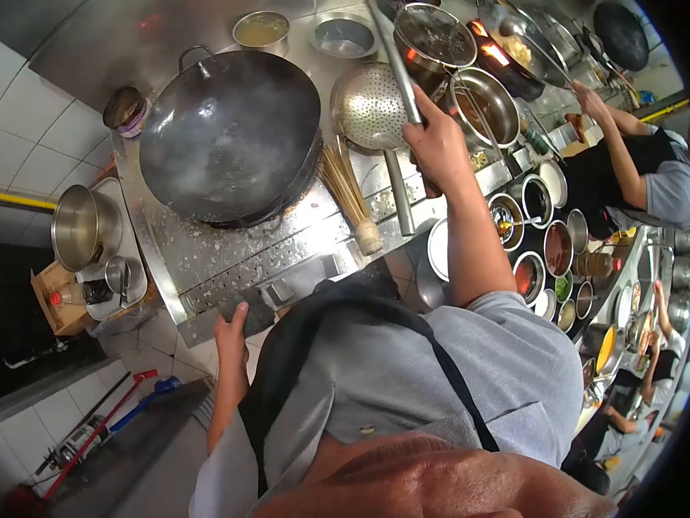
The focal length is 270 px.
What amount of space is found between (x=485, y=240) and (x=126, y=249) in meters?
0.92

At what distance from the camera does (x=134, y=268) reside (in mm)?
634

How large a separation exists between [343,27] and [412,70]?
0.38 m

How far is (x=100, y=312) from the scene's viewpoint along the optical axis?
596mm

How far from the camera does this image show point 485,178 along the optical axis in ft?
2.41

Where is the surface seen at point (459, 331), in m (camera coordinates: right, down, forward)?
(0.112, 0.069, 0.232)

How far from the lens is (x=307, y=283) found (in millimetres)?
637

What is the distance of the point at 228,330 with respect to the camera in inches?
17.43

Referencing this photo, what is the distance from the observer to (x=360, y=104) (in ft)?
2.10

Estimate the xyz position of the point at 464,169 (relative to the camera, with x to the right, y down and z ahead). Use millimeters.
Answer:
(156, -110, 301)

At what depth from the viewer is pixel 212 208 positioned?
50.8 centimetres

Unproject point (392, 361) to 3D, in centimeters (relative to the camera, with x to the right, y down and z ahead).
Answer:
(4.4, 9.1, 22.1)

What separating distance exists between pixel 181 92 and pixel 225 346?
0.59m

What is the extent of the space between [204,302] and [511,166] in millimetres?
1041

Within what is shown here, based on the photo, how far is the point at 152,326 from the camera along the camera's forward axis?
120.8 centimetres

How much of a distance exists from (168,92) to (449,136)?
2.095 ft

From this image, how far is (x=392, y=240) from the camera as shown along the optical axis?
0.68 metres
